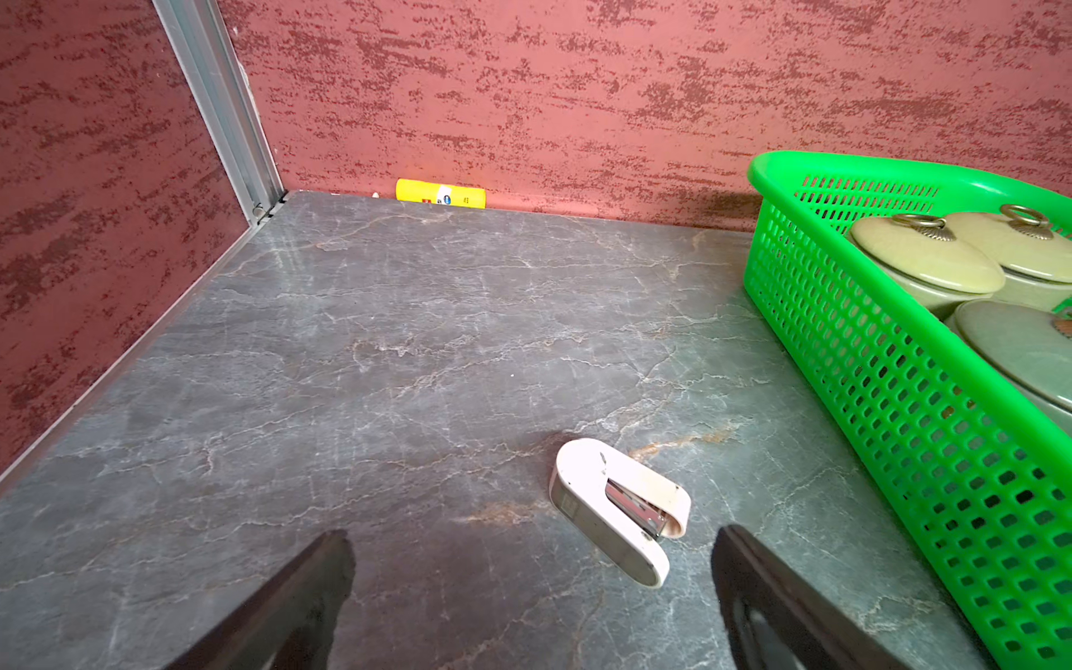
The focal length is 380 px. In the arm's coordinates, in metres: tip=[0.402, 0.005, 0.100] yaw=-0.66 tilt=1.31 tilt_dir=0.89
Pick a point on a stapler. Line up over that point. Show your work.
Stapler: pixel (620, 501)
Where the gripper would land: (510, 637)
Offset right in the image ≈ 0.049 m
Offset up in the image ≈ 0.046 m
Image right, in the arm's axes = (cos(yaw), sin(yaw)) = (cos(-0.66), sin(-0.66)) = (0.790, -0.613)
Image up, in the arm's axes = (-sin(yaw), cos(yaw)) = (0.613, 0.790)
Move = offset right * image right + offset up * image up = 0.049 * (0.790, -0.613) + 0.046 * (0.613, 0.790) = (0.067, 0.006) m
New position = tip + move = (0.402, 0.005) + (0.067, 0.006) = (0.469, 0.011) m
Distance to move = sqrt(0.067^2 + 0.006^2) = 0.067 m
Lined up before moving (within 0.02 m)? 0.067 >= 0.02, so no
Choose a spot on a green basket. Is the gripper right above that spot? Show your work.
Green basket: pixel (966, 456)
Where the gripper would land: (510, 637)
Offset right in the image ≈ 0.195 m
Offset up in the image ≈ 0.052 m
Image right, in the arm's axes = (cos(yaw), sin(yaw)) = (cos(-0.66), sin(-0.66)) = (0.790, -0.613)
Image up, in the arm's axes = (-sin(yaw), cos(yaw)) = (0.613, 0.790)
Move = offset right * image right + offset up * image up = 0.195 * (0.790, -0.613) + 0.052 * (0.613, 0.790) = (0.186, -0.078) m
New position = tip + move = (0.402, 0.005) + (0.186, -0.078) = (0.588, -0.073) m
Distance to move = sqrt(0.186^2 + (-0.078)^2) = 0.202 m
Lined up (within 0.02 m)? 0.202 >= 0.02, so no
